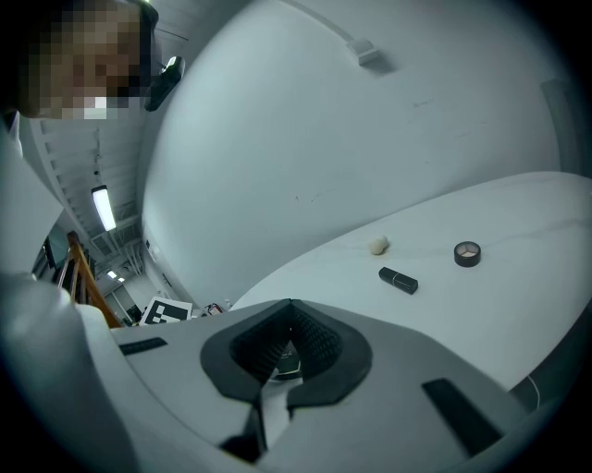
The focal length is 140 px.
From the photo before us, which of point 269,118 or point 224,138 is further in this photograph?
point 224,138

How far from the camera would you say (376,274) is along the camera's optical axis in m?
0.263

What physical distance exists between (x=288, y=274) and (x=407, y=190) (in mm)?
521

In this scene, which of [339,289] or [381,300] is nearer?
[381,300]

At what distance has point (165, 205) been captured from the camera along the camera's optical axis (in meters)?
1.113

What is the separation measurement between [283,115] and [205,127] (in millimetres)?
505

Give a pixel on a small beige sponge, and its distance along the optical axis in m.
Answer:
(378, 244), 0.303 m

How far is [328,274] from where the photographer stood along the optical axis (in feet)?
1.172

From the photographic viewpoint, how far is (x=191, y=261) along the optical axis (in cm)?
125.1

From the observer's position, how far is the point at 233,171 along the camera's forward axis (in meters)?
0.648

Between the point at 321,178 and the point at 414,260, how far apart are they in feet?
1.354

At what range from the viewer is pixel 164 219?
122.8 cm

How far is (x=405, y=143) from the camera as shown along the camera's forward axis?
346 mm

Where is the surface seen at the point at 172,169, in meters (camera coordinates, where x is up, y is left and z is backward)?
(0.515, 0.990, -0.864)

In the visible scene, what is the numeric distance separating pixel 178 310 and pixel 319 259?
404 millimetres

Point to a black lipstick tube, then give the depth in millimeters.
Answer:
(397, 278), 199 millimeters

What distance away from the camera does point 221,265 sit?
101.3cm

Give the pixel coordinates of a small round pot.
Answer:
(467,254)

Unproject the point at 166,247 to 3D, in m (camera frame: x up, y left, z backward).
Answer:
(-0.197, 1.705, -1.484)

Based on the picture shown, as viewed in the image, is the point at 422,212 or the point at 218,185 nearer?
the point at 422,212
